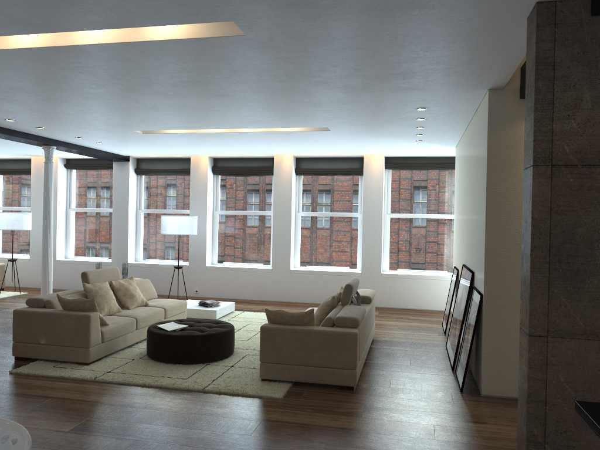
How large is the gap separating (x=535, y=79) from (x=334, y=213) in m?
7.75

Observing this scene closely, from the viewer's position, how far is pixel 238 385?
5.20 metres

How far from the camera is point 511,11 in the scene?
3216 mm

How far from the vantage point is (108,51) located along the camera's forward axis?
416 centimetres

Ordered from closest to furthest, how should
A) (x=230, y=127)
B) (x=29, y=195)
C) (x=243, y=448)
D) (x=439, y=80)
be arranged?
(x=243, y=448), (x=439, y=80), (x=230, y=127), (x=29, y=195)

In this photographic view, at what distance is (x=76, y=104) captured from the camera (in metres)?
6.14

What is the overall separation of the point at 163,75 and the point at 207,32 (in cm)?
119

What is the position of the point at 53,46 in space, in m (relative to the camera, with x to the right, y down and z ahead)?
(-1.93, -1.40, 4.07)

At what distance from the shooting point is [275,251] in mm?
10702

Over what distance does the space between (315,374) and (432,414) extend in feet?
3.95

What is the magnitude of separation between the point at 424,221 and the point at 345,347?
578 cm

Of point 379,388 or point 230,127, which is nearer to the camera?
point 379,388

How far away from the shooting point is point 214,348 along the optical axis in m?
6.00

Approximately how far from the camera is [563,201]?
120 inches

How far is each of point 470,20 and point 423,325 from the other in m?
6.01

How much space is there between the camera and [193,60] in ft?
14.3

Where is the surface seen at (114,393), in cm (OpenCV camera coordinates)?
(-176, 160, 494)

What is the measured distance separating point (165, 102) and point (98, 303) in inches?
106

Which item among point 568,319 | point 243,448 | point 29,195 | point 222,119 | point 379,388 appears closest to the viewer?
point 568,319

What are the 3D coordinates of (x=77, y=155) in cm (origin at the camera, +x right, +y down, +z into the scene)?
(-482, -151, 1127)

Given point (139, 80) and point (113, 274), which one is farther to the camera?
point (113, 274)

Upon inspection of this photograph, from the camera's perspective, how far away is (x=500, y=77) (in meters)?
4.67

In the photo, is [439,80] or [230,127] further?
[230,127]
